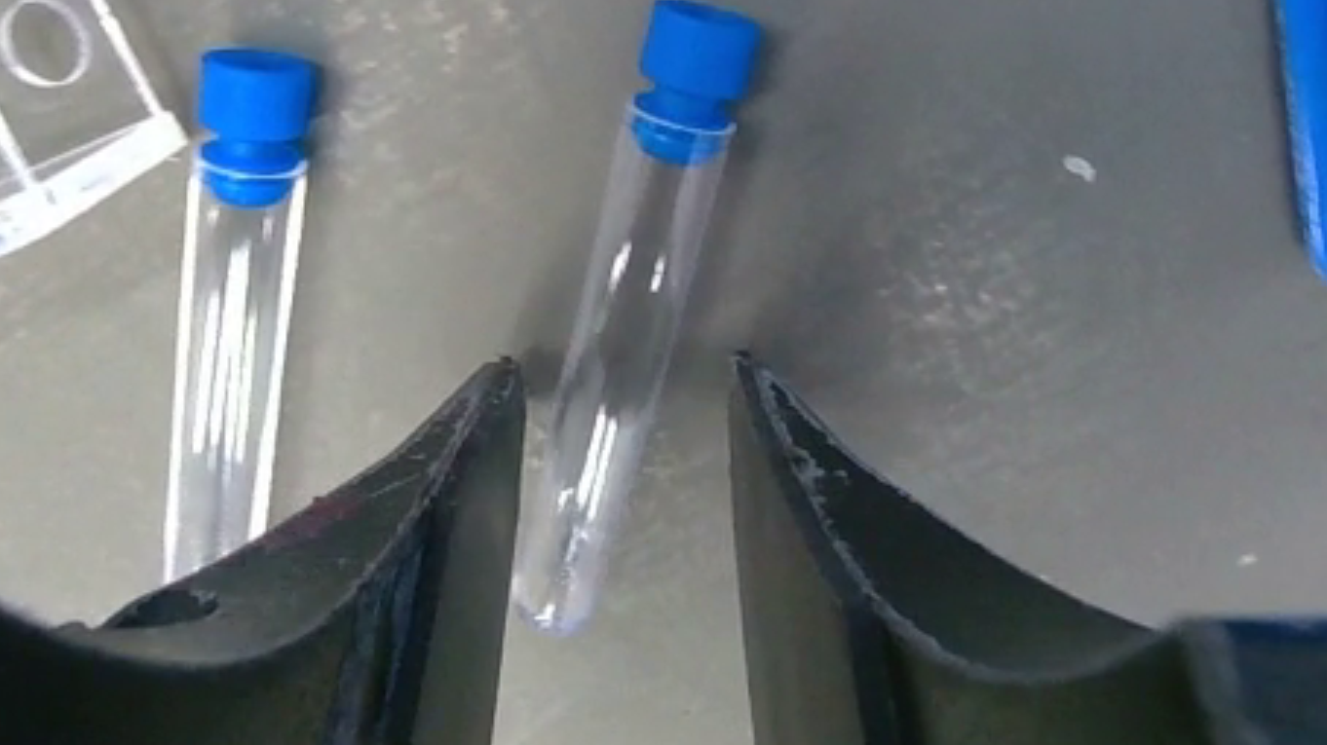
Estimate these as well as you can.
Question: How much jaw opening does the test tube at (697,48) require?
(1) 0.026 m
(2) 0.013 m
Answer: 2

